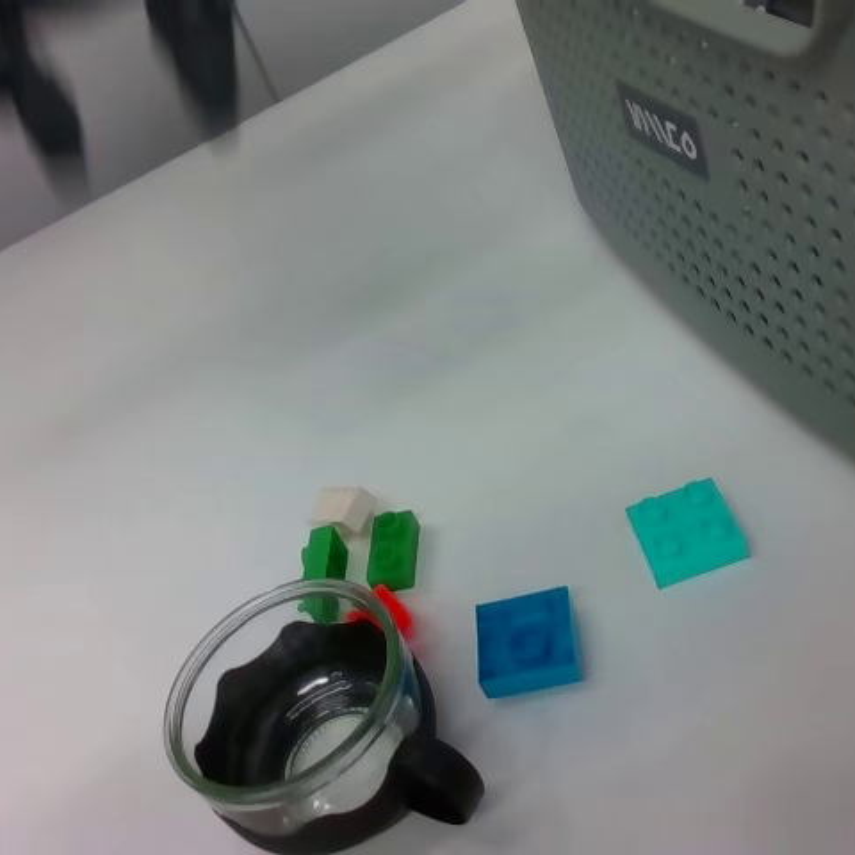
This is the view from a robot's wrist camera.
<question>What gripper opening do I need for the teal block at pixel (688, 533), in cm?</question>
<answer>That'd be about 3.1 centimetres.</answer>
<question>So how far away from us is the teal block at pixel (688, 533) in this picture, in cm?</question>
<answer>Close to 36.0 centimetres.</answer>
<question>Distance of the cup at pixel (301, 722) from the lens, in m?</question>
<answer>0.362 metres or so.</answer>
